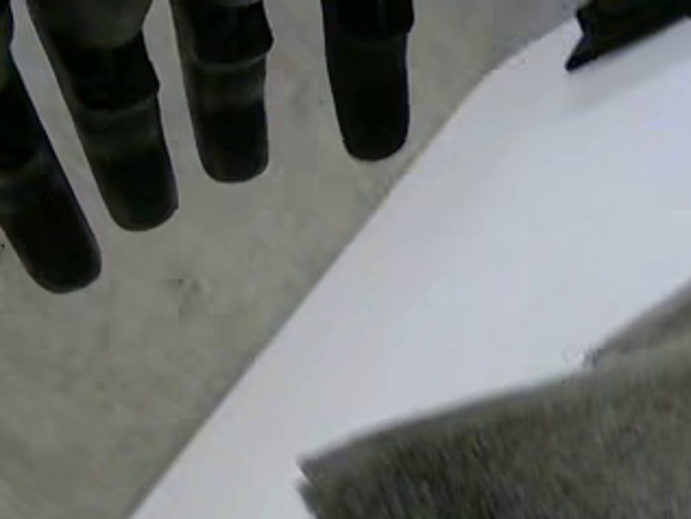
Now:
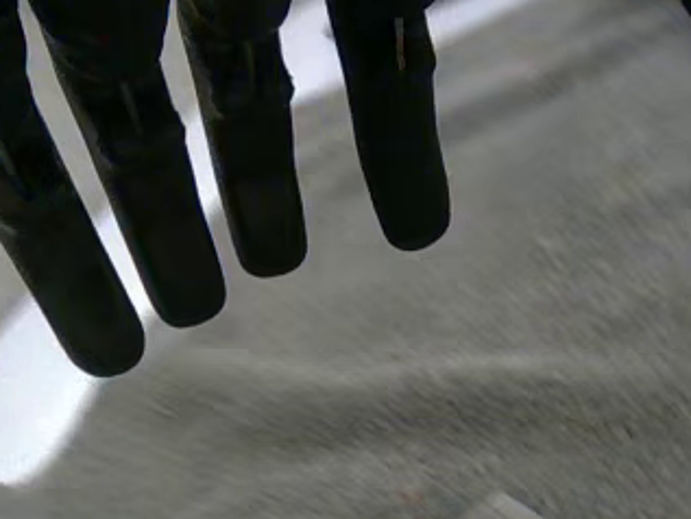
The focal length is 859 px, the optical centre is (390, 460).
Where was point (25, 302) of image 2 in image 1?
[243, 374]
